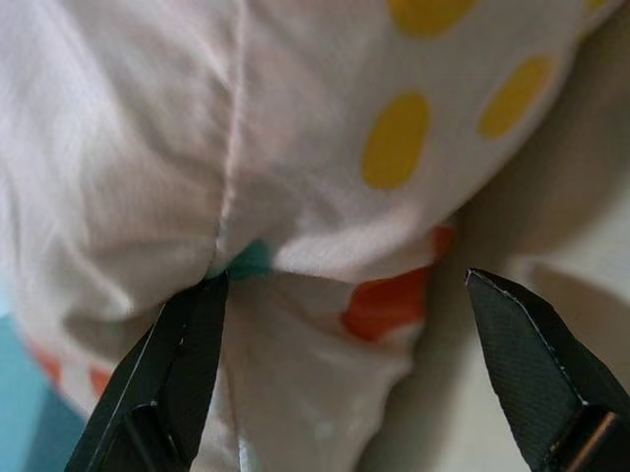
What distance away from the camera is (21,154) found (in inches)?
2.81

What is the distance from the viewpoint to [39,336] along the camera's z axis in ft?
0.301

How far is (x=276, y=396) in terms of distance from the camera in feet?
0.395

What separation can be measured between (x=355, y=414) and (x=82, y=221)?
12.1 cm

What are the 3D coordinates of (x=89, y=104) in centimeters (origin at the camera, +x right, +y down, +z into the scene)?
(-3.7, -2.1, 6.4)

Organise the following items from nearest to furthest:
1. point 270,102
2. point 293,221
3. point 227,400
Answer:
1. point 270,102
2. point 293,221
3. point 227,400

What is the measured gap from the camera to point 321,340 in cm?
12.5

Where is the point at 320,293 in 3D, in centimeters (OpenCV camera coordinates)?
(0.1, 1.8, 11.4)

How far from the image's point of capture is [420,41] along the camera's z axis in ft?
0.206

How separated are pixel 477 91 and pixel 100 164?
0.228 feet

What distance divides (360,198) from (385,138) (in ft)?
0.045

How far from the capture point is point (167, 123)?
6.5 cm

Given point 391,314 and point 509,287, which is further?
point 391,314

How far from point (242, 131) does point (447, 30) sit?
0.037 metres

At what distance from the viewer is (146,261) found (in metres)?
0.077

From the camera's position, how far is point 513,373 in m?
0.087

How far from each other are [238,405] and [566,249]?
11.2 cm

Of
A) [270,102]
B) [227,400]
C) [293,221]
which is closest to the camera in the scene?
[270,102]

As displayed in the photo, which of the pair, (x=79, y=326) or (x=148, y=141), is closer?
(x=148, y=141)

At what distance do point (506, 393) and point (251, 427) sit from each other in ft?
0.232

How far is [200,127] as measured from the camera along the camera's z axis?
6.5 cm

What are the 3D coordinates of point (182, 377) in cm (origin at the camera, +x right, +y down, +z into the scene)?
(-2.5, 2.7, 7.5)

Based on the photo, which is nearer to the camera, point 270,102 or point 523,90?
point 270,102
